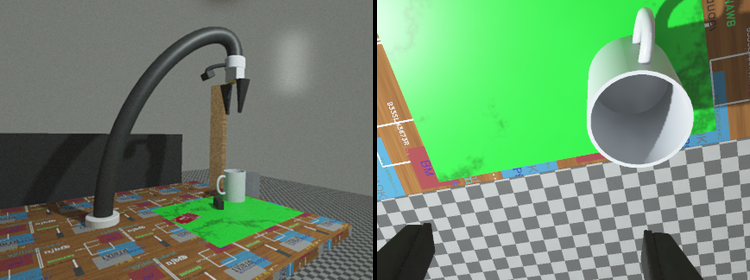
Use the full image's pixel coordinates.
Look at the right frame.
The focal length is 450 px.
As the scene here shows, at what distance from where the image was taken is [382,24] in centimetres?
44.0

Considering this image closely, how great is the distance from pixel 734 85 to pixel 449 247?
4.543 feet

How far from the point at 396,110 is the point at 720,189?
1.197m

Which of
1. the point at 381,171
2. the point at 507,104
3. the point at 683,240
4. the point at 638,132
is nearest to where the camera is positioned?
the point at 638,132

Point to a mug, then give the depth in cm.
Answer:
[638,102], 45.4 cm

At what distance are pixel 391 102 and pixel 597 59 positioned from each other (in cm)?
22.5

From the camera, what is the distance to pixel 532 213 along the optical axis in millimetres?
1536

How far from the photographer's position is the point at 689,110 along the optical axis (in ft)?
1.124

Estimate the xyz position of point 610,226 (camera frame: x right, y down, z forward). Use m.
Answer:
(0.160, 0.296, 1.538)

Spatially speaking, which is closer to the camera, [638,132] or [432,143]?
[638,132]

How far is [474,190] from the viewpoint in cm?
150.9

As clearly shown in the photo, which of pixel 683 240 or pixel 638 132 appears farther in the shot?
pixel 683 240

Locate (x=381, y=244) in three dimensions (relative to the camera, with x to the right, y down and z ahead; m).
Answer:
(-0.662, 0.379, 1.637)

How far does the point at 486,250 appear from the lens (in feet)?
5.312

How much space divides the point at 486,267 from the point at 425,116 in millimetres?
1279

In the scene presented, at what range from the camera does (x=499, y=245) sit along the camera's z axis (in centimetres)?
160.5

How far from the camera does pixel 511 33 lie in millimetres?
435

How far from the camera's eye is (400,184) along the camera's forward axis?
1.708ft
